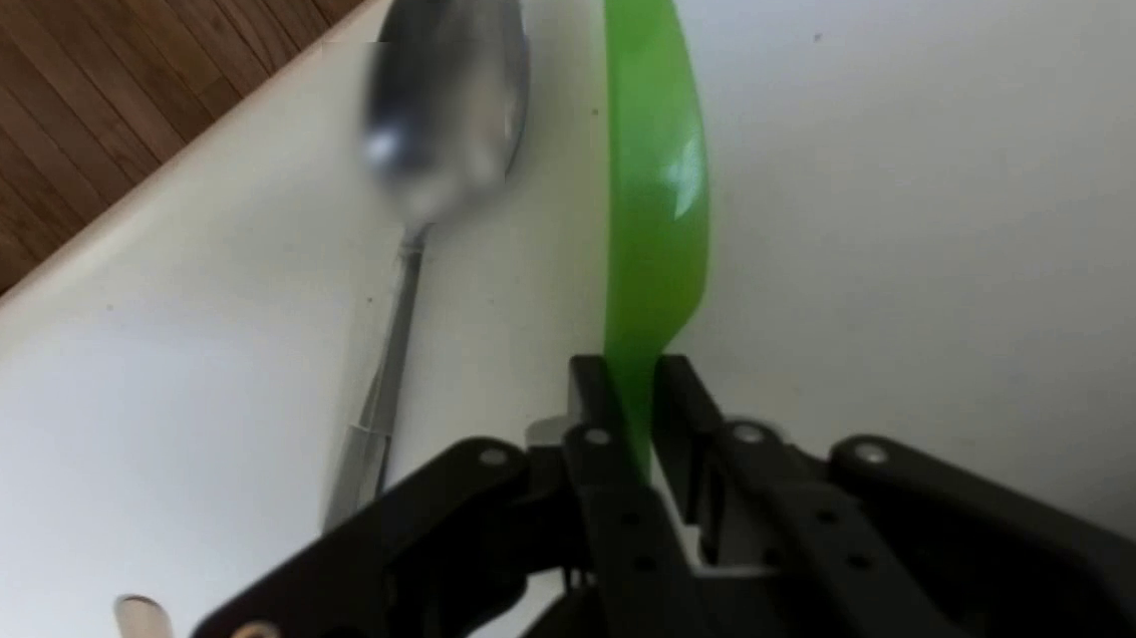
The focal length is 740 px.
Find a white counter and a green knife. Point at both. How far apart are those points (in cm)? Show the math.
White counter: pixel (905, 205), depth ≈ 16.6 cm
Green knife: pixel (658, 177), depth ≈ 15.0 cm
Difference in the image plane ≈ 5.9 cm
Depth difference = 16.6 − 15.0 = 1.6 cm
Total distance = √(difference in the image plane² + depth difference²) = √(5.9² + 1.6²) = 6.1 cm
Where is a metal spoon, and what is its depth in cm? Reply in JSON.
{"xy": [393, 356], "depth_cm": 19.2}
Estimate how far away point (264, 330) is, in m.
0.193
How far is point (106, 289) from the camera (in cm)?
19.2
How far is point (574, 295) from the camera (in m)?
0.182
